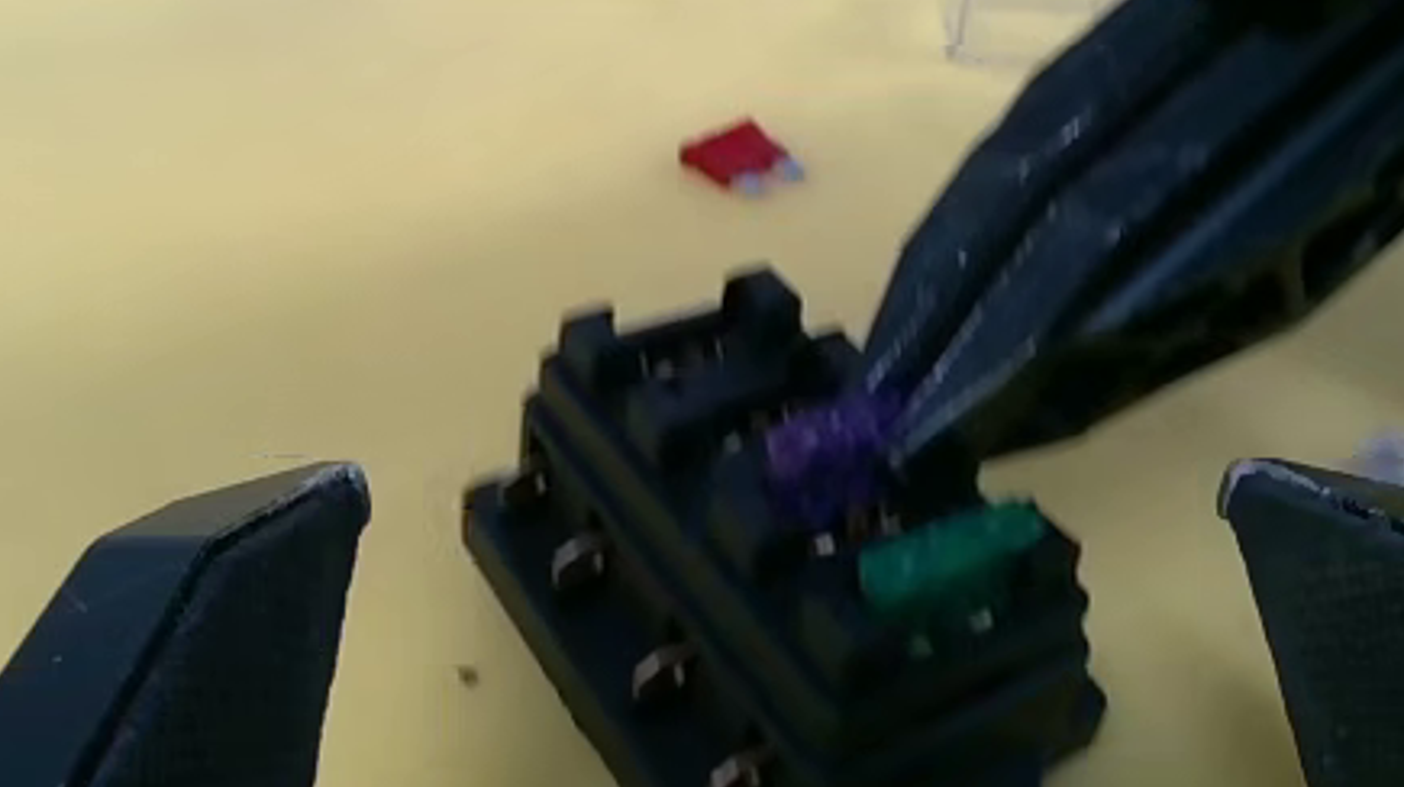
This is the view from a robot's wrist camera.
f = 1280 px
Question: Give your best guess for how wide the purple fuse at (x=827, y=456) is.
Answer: 0.5 inches

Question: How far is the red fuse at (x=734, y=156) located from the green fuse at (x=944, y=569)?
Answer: 5.6 inches

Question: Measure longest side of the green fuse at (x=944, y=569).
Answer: 0.7 inches

